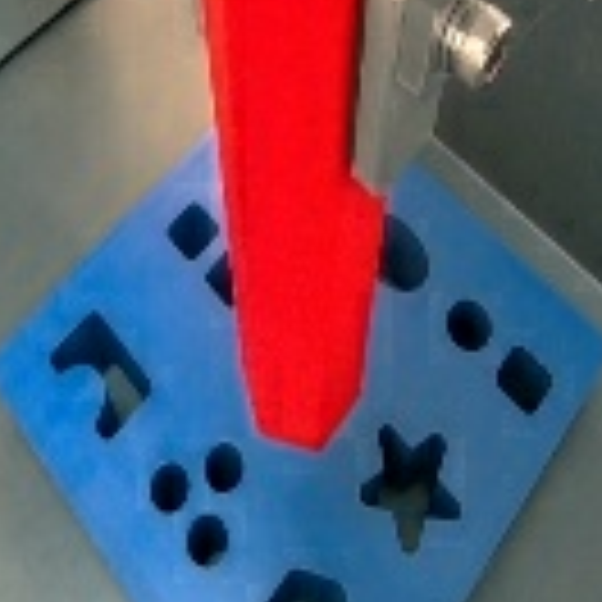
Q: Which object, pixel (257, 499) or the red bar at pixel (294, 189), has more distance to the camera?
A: pixel (257, 499)
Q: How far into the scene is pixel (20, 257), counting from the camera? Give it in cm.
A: 44.5
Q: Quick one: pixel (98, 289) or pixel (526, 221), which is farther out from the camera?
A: pixel (526, 221)
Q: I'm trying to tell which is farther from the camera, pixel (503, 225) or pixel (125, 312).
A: pixel (503, 225)
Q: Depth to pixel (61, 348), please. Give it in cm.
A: 36.9
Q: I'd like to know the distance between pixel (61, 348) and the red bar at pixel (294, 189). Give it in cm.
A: 25.8
